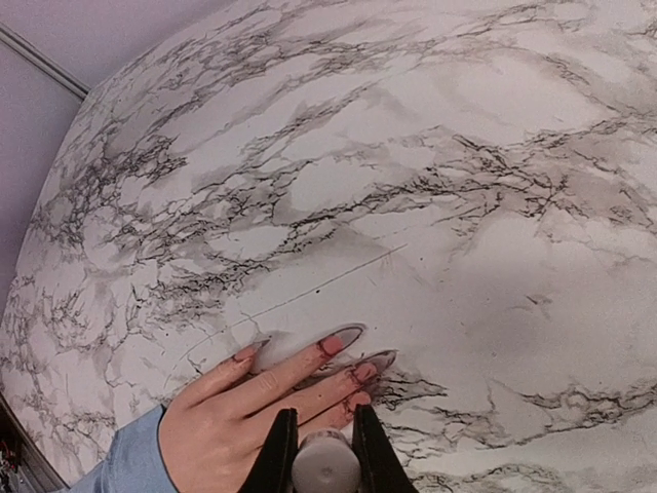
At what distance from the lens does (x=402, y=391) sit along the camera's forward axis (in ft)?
0.569

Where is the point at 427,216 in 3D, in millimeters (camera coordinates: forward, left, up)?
(203, -64, 16)

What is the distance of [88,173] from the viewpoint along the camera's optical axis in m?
0.475

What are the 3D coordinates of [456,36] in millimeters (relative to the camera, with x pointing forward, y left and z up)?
(243, -112, 170)

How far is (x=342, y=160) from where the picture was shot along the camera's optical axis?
247mm

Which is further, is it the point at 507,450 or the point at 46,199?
the point at 46,199

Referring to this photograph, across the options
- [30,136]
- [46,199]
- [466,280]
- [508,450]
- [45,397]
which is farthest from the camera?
[30,136]

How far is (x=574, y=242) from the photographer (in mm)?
158

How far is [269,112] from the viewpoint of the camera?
1.004 ft

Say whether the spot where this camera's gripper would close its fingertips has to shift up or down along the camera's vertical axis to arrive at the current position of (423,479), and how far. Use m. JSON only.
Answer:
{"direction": "down", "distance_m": 0.070}

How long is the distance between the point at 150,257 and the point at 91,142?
0.378 metres

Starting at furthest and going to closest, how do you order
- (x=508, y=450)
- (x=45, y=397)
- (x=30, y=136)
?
(x=30, y=136) > (x=45, y=397) > (x=508, y=450)

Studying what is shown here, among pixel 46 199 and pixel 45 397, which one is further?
pixel 46 199

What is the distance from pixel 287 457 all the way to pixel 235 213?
0.230 meters

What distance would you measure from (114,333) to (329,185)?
0.250 metres

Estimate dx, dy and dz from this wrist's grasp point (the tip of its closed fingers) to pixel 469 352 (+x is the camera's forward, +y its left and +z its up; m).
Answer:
(0.072, -0.076, -0.004)

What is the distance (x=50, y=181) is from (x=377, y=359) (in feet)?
2.426

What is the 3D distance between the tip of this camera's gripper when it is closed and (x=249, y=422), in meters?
0.103

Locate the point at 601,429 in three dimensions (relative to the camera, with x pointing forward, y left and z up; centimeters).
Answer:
(11.8, -13.8, -9.1)

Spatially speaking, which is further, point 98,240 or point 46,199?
point 46,199

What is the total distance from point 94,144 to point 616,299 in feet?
2.247

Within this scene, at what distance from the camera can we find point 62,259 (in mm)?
421

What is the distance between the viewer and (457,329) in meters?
0.173

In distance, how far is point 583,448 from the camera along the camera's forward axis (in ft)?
0.390

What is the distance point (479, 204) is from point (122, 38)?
752 millimetres

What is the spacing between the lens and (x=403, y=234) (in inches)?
8.11

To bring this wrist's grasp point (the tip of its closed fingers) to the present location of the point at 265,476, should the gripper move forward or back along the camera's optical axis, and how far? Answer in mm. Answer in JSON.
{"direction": "back", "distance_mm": 34}
